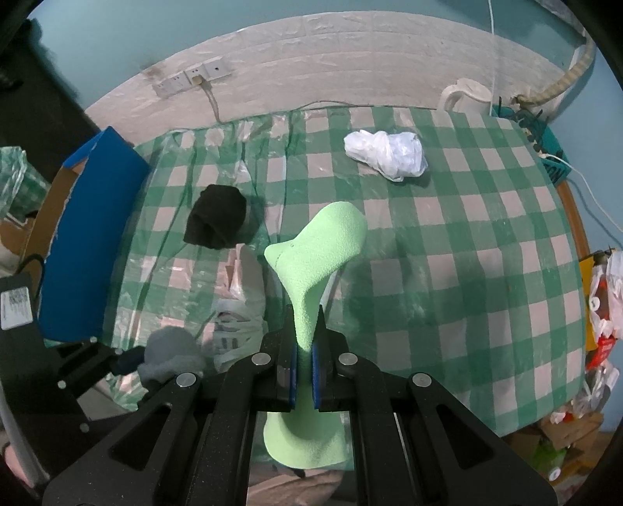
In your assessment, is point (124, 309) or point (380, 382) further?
point (124, 309)

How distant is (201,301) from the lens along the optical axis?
23.5 centimetres

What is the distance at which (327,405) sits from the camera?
0.211 ft

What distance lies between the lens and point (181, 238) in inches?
10.39

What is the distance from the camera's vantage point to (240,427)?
1.88 inches

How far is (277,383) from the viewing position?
0.071 metres

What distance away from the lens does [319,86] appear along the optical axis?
69.8 cm

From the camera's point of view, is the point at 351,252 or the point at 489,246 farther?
the point at 489,246

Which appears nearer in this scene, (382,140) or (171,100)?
(382,140)

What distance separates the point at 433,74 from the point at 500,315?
2.627ft

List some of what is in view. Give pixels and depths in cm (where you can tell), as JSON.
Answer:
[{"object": "blue board", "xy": [94, 241]}, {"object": "wall socket strip", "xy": [191, 78], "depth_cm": 65.1}, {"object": "crumpled white plastic bag", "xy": [386, 154], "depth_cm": 22.0}, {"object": "light green foam sheet", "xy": [315, 265], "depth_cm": 10.0}]

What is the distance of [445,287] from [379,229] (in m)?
0.090

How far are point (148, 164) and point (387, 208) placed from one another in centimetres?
38.2

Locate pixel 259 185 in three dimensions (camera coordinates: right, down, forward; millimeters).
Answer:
(-50, -80, 278)

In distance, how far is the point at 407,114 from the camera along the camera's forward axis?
0.260 metres

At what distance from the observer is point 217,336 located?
0.167 m

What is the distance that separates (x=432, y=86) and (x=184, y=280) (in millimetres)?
919

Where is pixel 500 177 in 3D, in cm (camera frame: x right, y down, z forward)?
(25.3, -9.5, 21.7)
